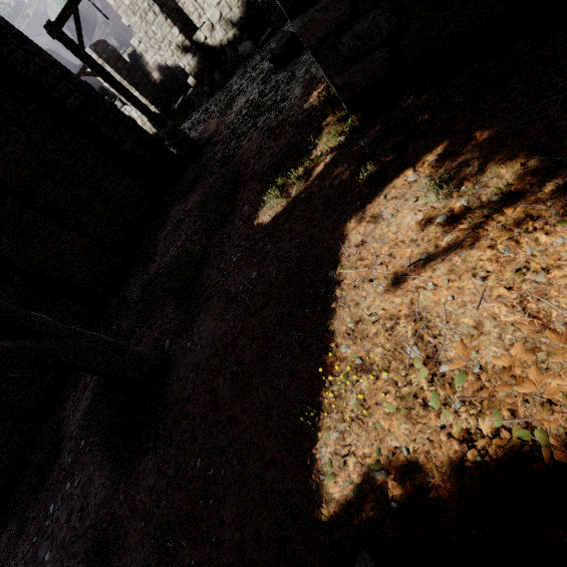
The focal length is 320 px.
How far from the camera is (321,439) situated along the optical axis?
265cm

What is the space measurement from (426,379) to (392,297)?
814 millimetres

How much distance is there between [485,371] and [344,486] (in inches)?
50.7

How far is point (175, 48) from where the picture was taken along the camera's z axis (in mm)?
15288

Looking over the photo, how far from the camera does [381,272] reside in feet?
10.4

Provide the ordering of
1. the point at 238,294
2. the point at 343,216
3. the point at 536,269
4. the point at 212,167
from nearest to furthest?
1. the point at 536,269
2. the point at 343,216
3. the point at 238,294
4. the point at 212,167

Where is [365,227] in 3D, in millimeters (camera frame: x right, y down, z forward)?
(925, -631, 3655)

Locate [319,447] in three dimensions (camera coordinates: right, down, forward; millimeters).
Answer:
(296, 1361, 2649)

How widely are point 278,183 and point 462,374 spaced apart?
4172 mm

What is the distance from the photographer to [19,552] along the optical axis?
5.11 metres

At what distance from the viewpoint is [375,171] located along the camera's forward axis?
3.82 meters

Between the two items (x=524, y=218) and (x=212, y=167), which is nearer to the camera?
(x=524, y=218)

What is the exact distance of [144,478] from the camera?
397 cm

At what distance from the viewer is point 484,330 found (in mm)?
2290

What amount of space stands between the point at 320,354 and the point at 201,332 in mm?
2363

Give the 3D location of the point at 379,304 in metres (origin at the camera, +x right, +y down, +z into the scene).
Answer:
(0.89, 0.20, 2.99)

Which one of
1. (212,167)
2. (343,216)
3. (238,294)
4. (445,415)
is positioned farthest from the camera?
(212,167)

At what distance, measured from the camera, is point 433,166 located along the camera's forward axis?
3.45 metres

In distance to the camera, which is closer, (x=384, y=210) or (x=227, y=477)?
(x=227, y=477)

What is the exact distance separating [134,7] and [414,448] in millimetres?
19210

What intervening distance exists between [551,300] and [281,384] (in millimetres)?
2301

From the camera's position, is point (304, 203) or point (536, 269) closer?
point (536, 269)

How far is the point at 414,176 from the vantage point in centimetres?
353
